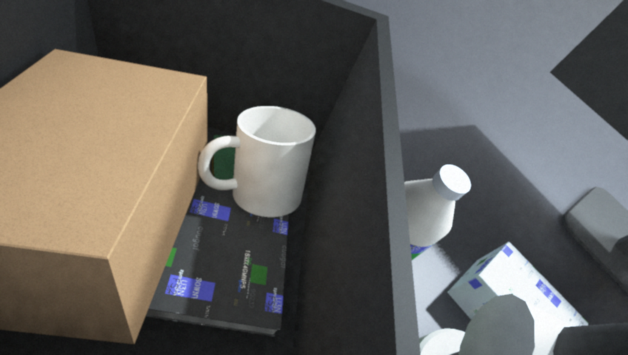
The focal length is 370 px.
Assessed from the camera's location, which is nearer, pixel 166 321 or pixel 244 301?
pixel 244 301

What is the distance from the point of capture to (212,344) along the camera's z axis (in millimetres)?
355

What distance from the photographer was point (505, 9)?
1.059m

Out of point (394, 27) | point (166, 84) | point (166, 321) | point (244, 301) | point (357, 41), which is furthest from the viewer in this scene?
point (394, 27)

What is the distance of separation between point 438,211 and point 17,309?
0.313 metres

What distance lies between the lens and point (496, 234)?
1.817 ft

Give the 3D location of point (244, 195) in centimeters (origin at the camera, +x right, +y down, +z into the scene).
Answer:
(-6.9, 1.8, 36.6)

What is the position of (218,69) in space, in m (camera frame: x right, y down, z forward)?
(-0.109, -0.122, 0.421)

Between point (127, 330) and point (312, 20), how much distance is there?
0.306 metres

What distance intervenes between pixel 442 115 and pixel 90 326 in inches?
24.50

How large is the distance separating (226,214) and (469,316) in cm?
32.3

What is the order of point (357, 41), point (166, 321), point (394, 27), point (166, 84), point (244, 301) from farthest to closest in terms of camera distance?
1. point (394, 27)
2. point (357, 41)
3. point (166, 321)
4. point (244, 301)
5. point (166, 84)

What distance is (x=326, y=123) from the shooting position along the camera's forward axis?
1.559 ft

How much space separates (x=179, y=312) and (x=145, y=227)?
107mm

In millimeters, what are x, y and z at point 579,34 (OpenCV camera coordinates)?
(809, -437, 1129)

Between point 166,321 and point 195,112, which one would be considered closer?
point 195,112

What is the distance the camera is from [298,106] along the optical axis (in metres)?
0.458

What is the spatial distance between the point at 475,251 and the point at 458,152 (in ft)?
0.606

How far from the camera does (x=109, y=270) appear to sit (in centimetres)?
18.4

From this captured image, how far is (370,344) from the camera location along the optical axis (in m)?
0.210

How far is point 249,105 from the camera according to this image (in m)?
0.461

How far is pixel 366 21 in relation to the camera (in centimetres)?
36.2

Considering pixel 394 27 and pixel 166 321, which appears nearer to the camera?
pixel 166 321
